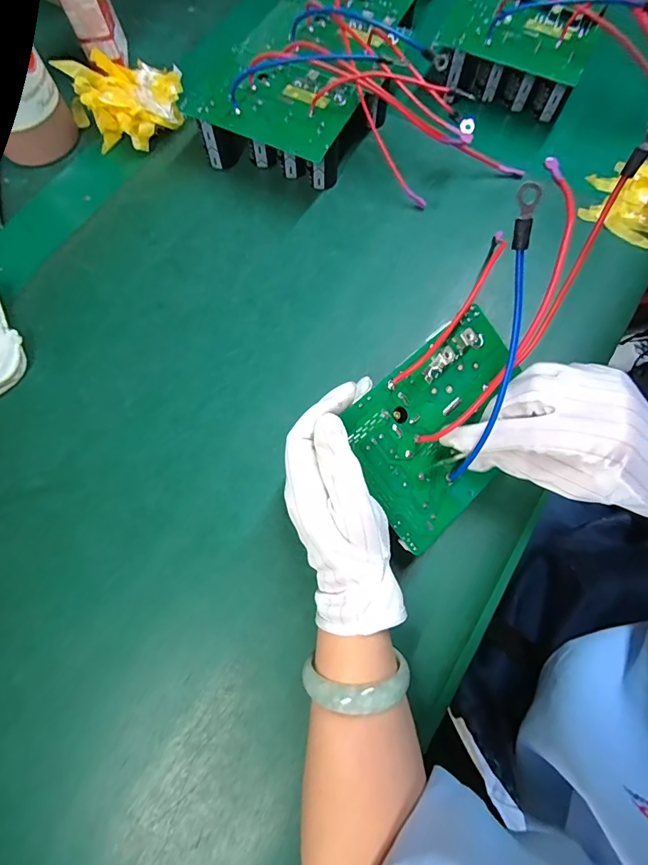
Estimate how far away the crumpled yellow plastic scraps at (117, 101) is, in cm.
43.9
